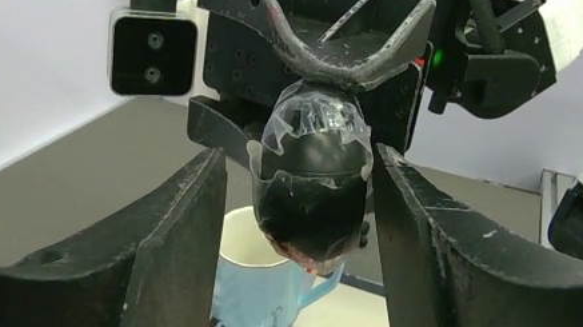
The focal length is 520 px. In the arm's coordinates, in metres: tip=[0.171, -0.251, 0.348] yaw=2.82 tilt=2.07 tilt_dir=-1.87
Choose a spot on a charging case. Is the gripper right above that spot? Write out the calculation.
Charging case: at (314, 164)
Spot straight below the gripper: (297, 159)
Offset right in the image ≈ 0.003 m
Offset up in the image ≈ -0.036 m
Image right, in the arm's axes = (cos(yaw), sin(yaw)) = (cos(2.82), sin(2.82)) = (-0.949, 0.316)
Image up, in the arm's axes = (-sin(yaw), cos(yaw)) = (-0.316, -0.949)
Move = offset right · image right + offset up · image up = 0.003 · (-0.949, 0.316) + (-0.036) · (-0.316, -0.949) = (0.009, 0.035) m
Target = tip + move = (0.171, -0.251) + (0.009, 0.035) = (0.180, -0.216) m
Distance to move = √(0.009² + 0.035²) = 0.036 m
Lined up (within 0.02 m)? 0.036 ≥ 0.02, so no
